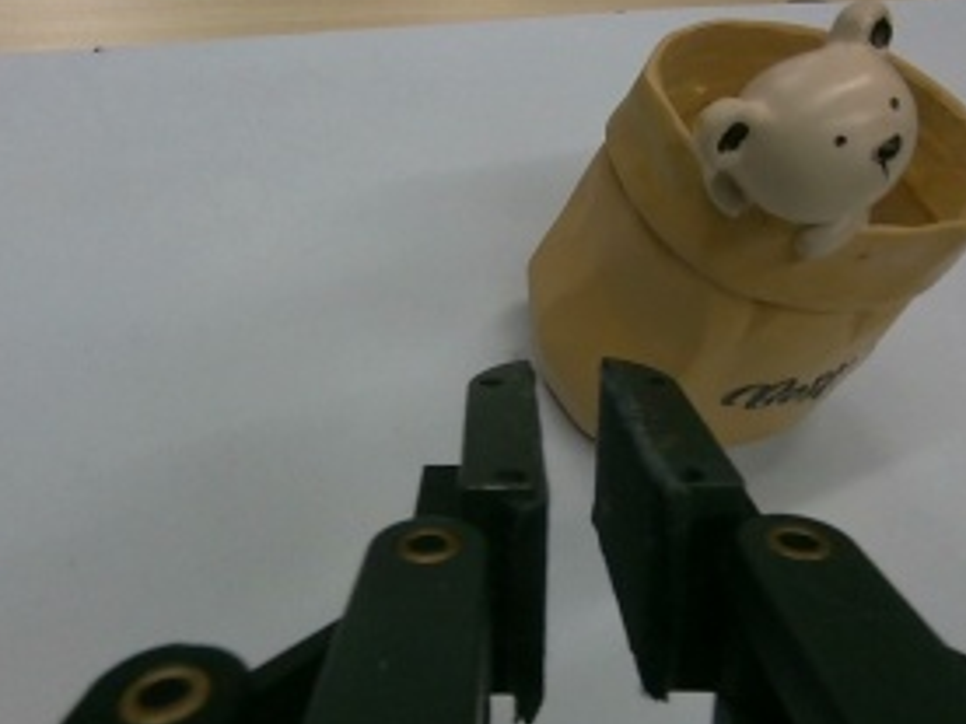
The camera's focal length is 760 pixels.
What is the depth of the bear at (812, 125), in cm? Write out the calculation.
Physical size ≈ 2.7 cm
Endpoints: (772, 68), (871, 208)
Size in the image = √((871 − 772)² + (208 − 68)²) = 171 px
Depth = focal length × physical size / size in the image = 760 × 2.7 / 171 = 12.0 cm
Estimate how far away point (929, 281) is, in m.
0.15
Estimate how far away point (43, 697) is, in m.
0.13
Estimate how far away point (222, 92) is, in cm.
24.0
